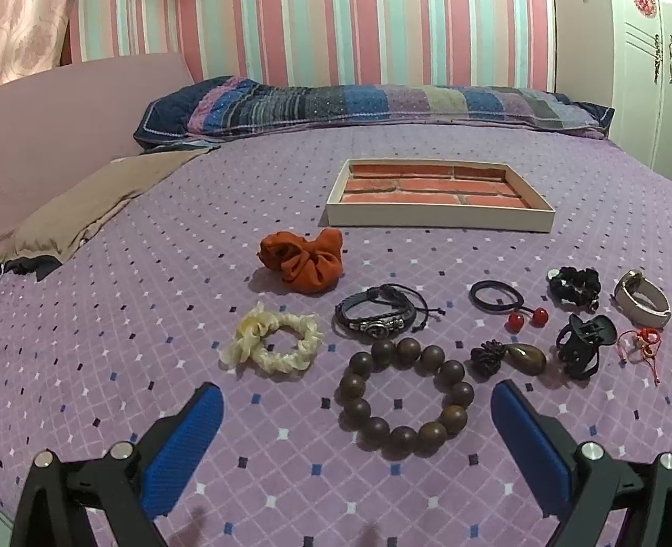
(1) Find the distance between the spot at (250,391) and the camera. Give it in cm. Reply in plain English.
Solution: The spot at (250,391) appears at a camera distance of 24 centimetres.
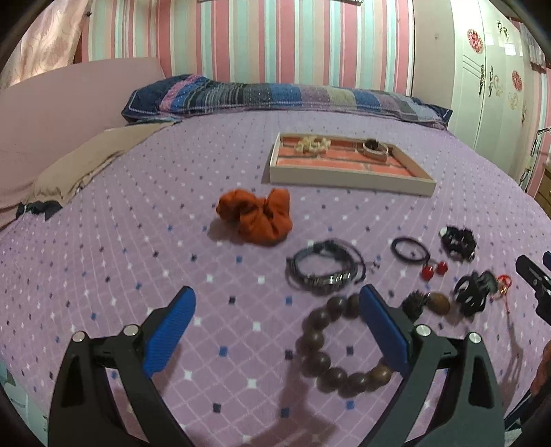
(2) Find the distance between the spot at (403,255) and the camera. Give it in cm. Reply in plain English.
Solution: The spot at (403,255) appears at a camera distance of 22 centimetres.
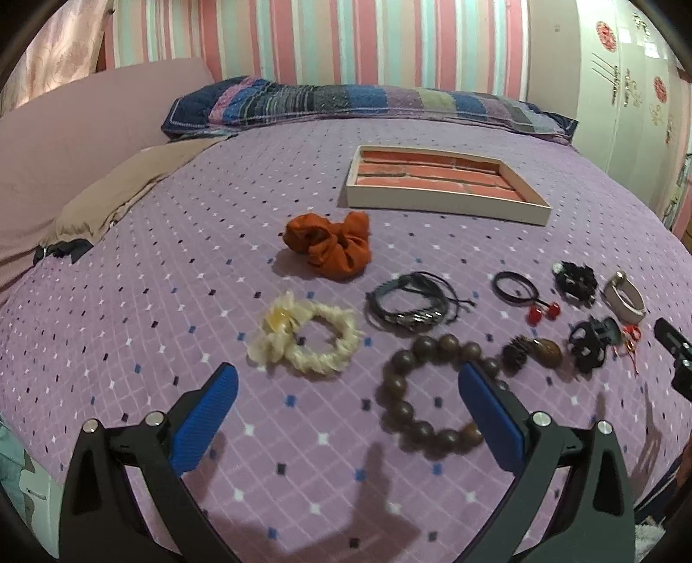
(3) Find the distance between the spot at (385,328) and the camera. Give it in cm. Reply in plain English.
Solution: The spot at (385,328) appears at a camera distance of 22 centimetres.
